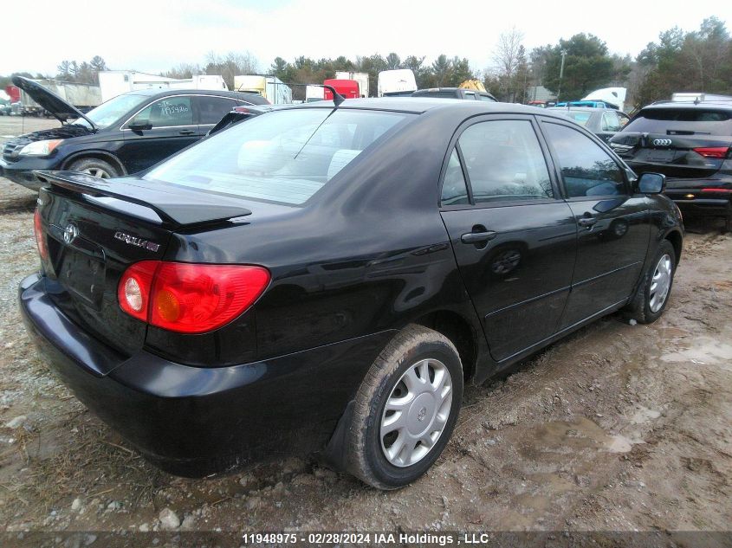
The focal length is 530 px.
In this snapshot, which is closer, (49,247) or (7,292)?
(49,247)

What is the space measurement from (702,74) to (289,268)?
42.4 m

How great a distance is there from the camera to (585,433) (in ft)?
9.00

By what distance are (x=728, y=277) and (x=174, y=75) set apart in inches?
2750

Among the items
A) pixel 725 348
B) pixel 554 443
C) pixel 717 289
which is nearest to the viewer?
pixel 554 443

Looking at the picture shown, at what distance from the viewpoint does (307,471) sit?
2.38 metres

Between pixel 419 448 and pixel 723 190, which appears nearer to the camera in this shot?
pixel 419 448

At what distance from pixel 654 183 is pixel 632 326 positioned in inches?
46.8

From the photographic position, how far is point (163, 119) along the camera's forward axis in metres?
7.67

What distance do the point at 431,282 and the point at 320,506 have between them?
103 cm

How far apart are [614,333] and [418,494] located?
8.17ft

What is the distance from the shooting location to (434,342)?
219 cm

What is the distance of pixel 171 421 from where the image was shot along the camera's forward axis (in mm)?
1615

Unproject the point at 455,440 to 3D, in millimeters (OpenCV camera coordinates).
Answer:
(447, 833, 2633)

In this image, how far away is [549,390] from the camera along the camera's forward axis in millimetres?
3148

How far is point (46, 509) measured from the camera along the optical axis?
6.89 ft

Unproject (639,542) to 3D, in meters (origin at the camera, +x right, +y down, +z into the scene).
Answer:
(1.06, 1.04, 2.04)

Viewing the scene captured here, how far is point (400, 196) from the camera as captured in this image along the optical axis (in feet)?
6.94

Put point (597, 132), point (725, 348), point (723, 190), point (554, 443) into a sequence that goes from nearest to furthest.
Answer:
point (554, 443), point (725, 348), point (723, 190), point (597, 132)

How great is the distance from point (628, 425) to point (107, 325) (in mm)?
2592

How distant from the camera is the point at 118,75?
36531 mm

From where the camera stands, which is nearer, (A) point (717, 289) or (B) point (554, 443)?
(B) point (554, 443)

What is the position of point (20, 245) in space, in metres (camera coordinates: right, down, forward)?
(-3.75, -0.31, 5.71)
